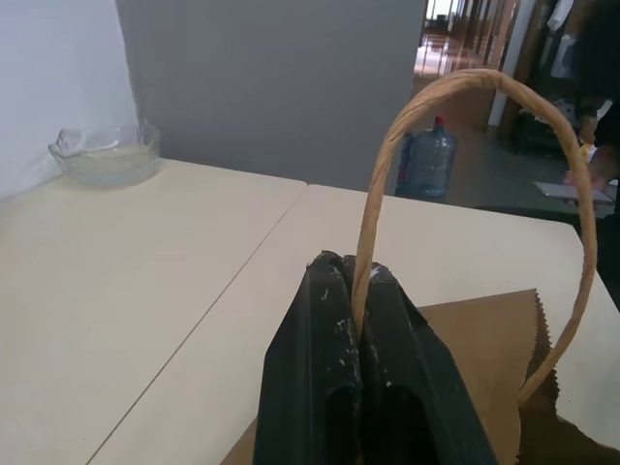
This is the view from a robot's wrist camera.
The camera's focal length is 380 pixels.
Query: Can you tell how far the spot at pixel (356, 323) is from the camera in inches? Answer in a sentence.
Result: The depth is 2.7 inches.
Query: How far away does the spot at pixel (448, 367) sit from the point where this was shot in inches? Answer in a sentence.
Result: It's roughly 2.4 inches from the lens.
Query: How far is the spot at pixel (448, 367) away from the spot at pixel (188, 414) in inches? Tell me briefly.
Result: Around 10.6 inches, point to point.
Query: I need to know which is nearer the camera, the spot at pixel (318, 263) or the spot at pixel (1, 438). Answer in a sentence.
Result: The spot at pixel (318, 263) is the nearer one.
Query: The spot at pixel (188, 414) — depth in inches? Tell me briefly.
Result: Roughly 11.0 inches from the viewpoint.
Query: When you look at this picture and think about how far things are from the camera, which would you say is nearer, the spot at pixel (137, 190) or the spot at pixel (405, 296)? Tell me briefly.
Result: the spot at pixel (405, 296)
Query: What's the as-the-crow-flies distance from the spot at pixel (356, 323) to the spot at pixel (1, 438) in inches? Tell me briefly.
Result: Best guess: 12.5 inches.
